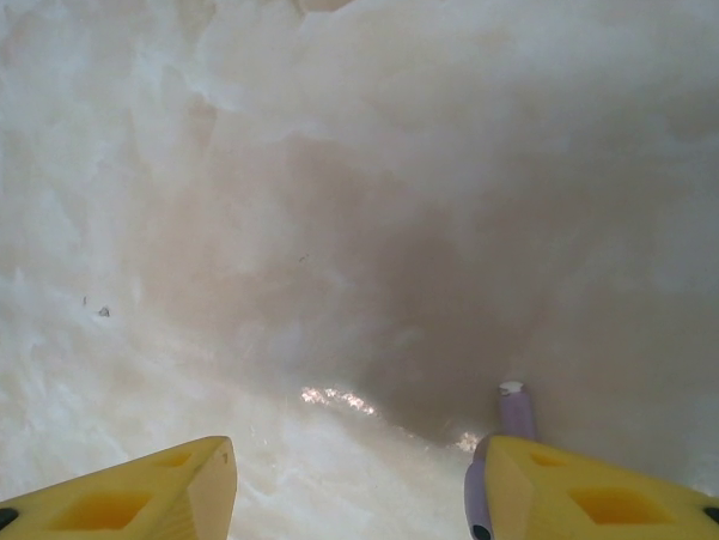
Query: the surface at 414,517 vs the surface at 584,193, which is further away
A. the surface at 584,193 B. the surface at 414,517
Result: B
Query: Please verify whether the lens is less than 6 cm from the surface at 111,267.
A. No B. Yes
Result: A
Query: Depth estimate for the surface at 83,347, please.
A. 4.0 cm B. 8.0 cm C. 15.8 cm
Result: C
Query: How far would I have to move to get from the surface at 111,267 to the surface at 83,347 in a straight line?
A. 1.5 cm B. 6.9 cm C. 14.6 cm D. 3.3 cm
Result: D
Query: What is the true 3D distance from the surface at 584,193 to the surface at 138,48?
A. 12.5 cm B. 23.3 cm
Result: A
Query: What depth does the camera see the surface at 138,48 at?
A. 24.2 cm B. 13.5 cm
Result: B
